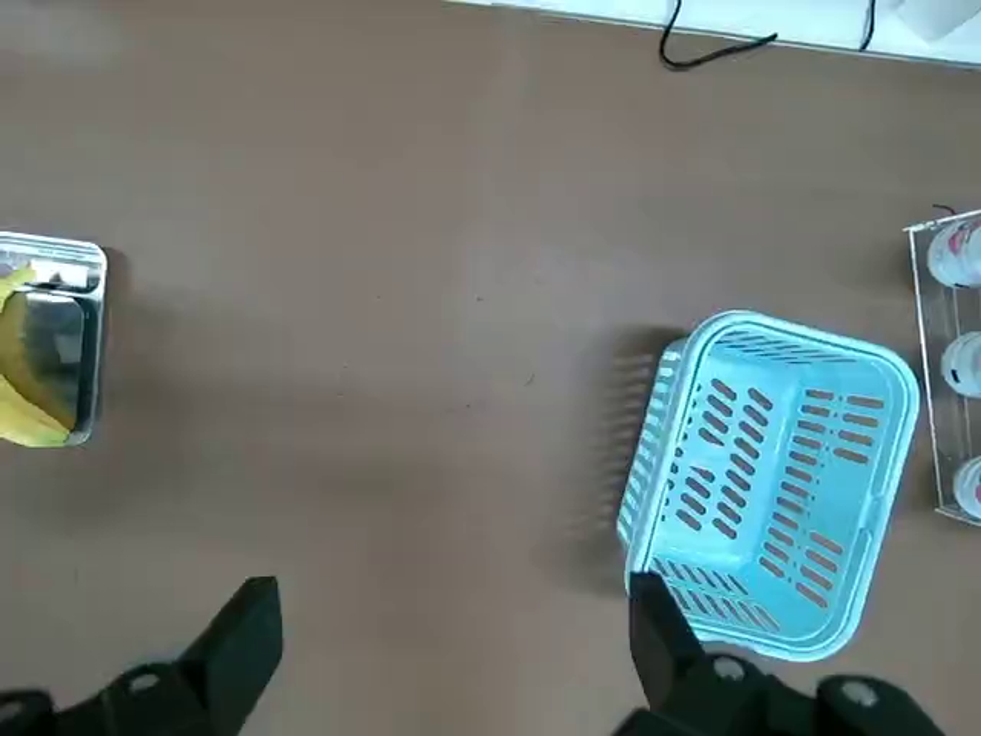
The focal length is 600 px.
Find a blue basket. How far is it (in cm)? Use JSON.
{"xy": [777, 430], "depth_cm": 63.6}
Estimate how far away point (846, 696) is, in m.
0.089
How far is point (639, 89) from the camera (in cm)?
62.2
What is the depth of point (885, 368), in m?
0.494
